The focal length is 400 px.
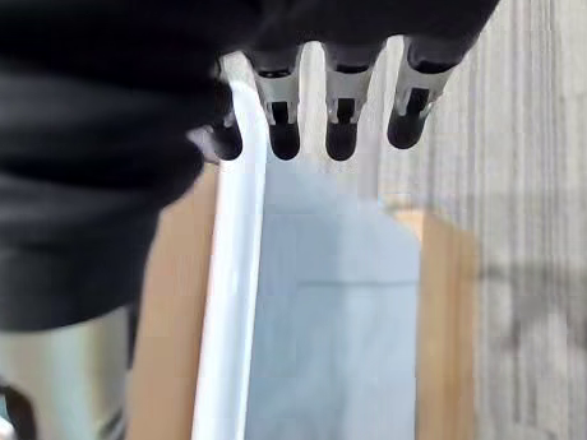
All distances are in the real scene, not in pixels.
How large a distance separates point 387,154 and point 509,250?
0.291m

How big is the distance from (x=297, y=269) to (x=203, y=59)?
0.248 m

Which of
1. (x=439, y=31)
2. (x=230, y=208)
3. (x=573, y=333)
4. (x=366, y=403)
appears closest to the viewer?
(x=439, y=31)

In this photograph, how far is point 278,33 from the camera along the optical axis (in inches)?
3.31

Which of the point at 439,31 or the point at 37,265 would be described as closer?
the point at 37,265

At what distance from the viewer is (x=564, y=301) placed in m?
0.593

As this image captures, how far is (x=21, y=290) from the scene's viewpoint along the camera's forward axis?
0.192ft

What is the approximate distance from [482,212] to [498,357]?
0.748 feet

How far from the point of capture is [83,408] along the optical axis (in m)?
0.072

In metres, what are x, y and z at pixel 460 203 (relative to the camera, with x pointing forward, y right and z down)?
(0.708, 0.286, -0.029)

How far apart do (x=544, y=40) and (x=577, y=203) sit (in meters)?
0.273

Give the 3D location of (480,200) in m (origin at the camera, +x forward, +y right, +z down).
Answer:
(0.688, 0.311, -0.032)

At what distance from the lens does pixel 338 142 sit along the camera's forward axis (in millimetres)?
173

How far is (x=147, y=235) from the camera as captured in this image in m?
0.070

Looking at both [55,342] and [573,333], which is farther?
[573,333]

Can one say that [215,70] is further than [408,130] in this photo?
No

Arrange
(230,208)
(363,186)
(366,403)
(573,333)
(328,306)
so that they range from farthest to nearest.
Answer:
(363,186) > (573,333) > (366,403) > (328,306) > (230,208)

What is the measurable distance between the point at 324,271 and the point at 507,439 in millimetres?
488

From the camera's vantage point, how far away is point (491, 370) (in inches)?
24.99

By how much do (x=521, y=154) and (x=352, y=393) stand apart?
50.3cm

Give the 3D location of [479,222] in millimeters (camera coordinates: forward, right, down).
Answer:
(683, 306, 4)

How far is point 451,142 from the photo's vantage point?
0.737 metres

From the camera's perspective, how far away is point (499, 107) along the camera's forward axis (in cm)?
69.2
